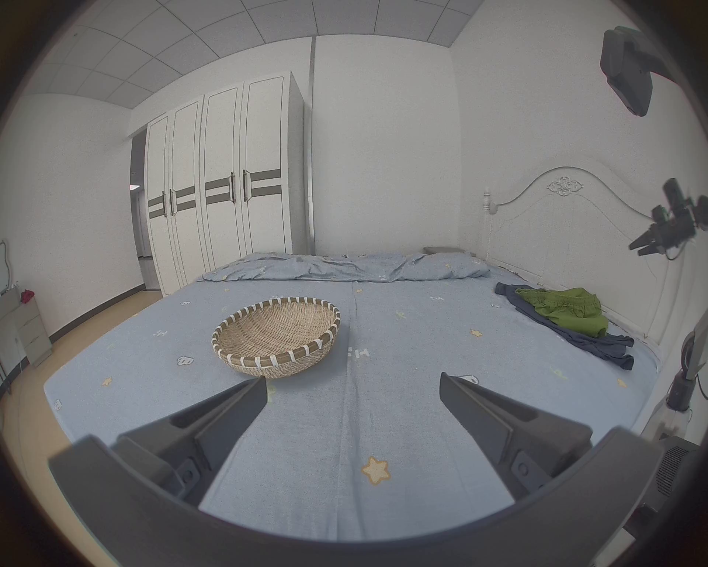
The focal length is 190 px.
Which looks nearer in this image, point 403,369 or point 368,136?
point 403,369

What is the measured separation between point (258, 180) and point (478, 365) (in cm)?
161.9

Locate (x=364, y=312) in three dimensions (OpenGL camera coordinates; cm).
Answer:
(3.4, -9.1, -59.2)

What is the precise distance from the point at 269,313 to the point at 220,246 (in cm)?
129.9

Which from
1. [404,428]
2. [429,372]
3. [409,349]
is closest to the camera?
[404,428]

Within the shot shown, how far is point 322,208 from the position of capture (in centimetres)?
180.2

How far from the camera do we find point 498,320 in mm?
513

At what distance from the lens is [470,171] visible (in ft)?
4.853

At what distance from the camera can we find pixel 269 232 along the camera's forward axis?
1.366 m

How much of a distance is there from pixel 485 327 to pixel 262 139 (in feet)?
5.662

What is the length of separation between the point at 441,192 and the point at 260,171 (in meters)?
1.693

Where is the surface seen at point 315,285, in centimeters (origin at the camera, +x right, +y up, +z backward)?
(-17.2, -1.0, -83.6)

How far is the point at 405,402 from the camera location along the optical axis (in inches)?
11.20

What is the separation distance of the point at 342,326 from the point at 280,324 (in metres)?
0.171

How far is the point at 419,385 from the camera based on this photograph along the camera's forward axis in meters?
0.315

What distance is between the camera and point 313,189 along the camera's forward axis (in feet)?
5.708

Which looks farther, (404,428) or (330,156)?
(330,156)

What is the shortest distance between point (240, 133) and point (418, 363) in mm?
1804

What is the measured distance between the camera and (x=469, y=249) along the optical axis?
5.449ft

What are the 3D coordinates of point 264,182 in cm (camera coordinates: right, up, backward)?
(-66.1, 75.0, -123.7)

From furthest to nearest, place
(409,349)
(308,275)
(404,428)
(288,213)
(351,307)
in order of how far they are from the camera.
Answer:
1. (288,213)
2. (308,275)
3. (351,307)
4. (409,349)
5. (404,428)

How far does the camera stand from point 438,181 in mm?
1724
